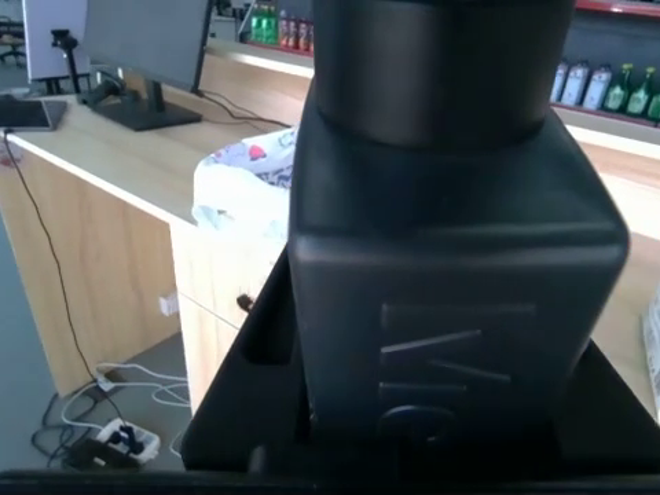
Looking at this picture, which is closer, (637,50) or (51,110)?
(51,110)

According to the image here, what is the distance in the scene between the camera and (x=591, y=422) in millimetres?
67

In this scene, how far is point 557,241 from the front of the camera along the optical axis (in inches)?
1.90

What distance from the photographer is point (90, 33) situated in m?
1.168

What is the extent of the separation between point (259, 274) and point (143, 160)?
1.396 ft

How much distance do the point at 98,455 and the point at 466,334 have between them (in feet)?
4.982

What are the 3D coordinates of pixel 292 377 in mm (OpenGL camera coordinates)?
(-6, -22, -76)

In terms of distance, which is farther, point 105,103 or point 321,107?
point 105,103

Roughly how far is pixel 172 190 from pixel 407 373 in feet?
2.384

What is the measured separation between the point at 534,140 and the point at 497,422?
0.042 meters

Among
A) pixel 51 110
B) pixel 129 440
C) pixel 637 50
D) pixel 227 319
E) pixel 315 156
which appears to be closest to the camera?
pixel 315 156

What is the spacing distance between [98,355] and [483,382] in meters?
1.747

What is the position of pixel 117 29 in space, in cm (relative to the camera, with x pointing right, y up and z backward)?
(-48.7, 50.4, -108.1)

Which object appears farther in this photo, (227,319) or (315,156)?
(227,319)

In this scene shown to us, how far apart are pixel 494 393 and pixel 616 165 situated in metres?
0.763

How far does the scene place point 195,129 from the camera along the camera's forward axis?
101.9cm

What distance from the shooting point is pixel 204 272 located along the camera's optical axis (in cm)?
63.7

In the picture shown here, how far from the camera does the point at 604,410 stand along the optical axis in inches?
2.73

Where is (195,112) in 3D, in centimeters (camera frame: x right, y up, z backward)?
(-31.6, 32.3, -110.4)

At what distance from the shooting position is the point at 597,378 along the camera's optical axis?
75mm

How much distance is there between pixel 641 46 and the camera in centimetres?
189.3

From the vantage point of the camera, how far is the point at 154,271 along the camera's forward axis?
63.29 inches

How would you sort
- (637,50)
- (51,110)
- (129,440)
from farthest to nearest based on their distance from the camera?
(637,50), (129,440), (51,110)
